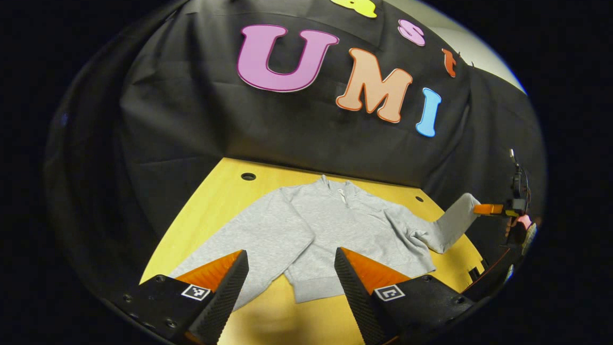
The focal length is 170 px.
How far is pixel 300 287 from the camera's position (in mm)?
237

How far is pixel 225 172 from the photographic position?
1.865ft

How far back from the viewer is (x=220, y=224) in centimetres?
34.5

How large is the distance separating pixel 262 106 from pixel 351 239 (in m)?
0.555

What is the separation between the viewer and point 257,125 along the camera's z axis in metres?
0.590

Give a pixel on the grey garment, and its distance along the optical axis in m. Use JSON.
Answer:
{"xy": [325, 234], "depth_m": 0.406}

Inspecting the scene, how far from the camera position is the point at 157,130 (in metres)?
0.417

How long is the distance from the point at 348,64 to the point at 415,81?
334 millimetres

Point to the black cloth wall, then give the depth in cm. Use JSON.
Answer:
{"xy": [176, 122], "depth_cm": 46.1}

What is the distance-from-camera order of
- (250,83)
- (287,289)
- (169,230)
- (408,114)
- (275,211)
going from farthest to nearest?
(408,114) > (250,83) > (275,211) > (169,230) > (287,289)

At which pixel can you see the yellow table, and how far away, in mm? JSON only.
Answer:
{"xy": [208, 202], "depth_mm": 402}

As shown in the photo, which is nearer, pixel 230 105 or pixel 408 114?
pixel 230 105

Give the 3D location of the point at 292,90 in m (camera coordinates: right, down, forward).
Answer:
(-0.042, -0.318, 0.521)

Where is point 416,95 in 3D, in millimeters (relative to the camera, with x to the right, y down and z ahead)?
(502, -395, 574)

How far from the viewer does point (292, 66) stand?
1.534 ft

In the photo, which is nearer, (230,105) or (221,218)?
(221,218)

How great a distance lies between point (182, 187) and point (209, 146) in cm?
22.3

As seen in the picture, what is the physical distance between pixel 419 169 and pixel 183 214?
3.462 feet

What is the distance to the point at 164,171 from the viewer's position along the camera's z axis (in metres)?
0.488

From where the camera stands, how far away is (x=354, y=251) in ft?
1.198
